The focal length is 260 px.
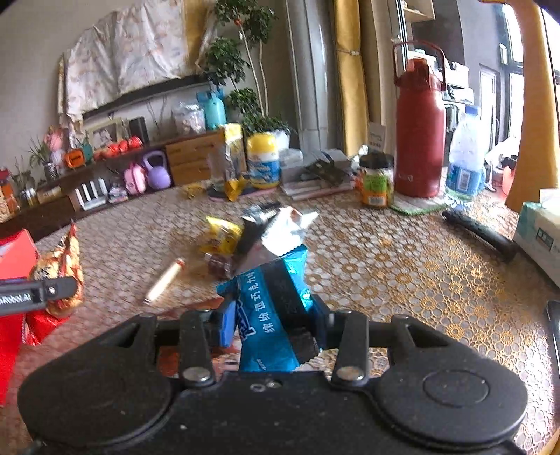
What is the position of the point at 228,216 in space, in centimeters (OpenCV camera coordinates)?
(-8.1, -4.0, 45.3)

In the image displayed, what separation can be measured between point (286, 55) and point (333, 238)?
5.361 feet

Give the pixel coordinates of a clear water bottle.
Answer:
(466, 153)

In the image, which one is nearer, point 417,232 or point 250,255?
point 250,255

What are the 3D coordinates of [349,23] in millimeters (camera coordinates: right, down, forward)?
(429, -1242, 1080)

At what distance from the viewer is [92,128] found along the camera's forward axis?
1524 millimetres

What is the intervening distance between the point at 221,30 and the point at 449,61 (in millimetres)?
1555

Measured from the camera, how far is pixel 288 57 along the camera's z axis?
4.747 ft

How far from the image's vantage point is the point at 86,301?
0.289 meters

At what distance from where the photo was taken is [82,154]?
1.414m

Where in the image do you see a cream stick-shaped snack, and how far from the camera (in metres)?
(164, 279), 0.304 metres

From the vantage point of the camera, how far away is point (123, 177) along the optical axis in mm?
1522

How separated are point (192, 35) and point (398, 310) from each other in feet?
6.289

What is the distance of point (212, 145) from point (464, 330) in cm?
159.8

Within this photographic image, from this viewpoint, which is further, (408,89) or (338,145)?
(338,145)

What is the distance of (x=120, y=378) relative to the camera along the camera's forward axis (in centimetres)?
4.9

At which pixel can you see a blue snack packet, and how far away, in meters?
[271, 314], 0.118 meters

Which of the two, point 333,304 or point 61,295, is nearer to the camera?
point 61,295

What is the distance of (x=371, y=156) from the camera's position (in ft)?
1.307

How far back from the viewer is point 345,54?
3.970ft
